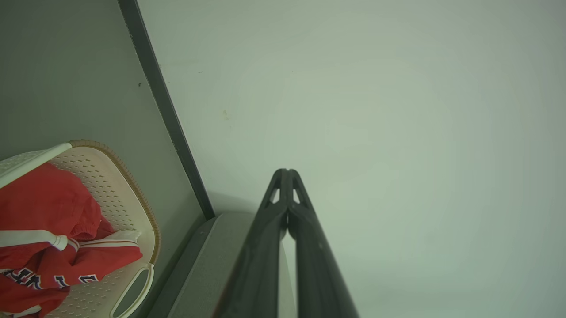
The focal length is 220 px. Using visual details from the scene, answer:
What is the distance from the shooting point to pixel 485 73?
0.360m

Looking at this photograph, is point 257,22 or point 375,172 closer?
point 257,22

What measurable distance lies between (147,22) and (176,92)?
0.489ft

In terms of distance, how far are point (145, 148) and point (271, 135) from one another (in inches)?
10.88

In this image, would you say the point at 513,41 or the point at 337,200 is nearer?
the point at 513,41

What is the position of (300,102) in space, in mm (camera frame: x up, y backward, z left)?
(137, -449, -34)

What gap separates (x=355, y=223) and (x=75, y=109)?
622 mm

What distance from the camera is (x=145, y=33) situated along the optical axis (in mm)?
436

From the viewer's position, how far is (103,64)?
1.204ft

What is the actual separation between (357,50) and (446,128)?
23.6cm

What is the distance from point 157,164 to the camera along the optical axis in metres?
0.490

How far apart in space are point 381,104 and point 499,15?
0.727 feet

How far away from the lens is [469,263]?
1.812 ft

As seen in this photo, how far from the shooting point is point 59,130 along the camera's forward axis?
0.990ft

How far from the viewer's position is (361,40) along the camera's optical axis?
14.85 inches

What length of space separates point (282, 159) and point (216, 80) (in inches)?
9.04

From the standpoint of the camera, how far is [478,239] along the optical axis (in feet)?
1.686

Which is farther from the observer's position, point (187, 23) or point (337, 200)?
point (337, 200)

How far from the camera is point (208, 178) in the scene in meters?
0.589

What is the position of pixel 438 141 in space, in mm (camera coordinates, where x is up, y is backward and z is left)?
(53, -429, -317)

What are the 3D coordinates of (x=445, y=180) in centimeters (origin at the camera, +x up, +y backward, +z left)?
(-2.9, -46.3, -35.9)
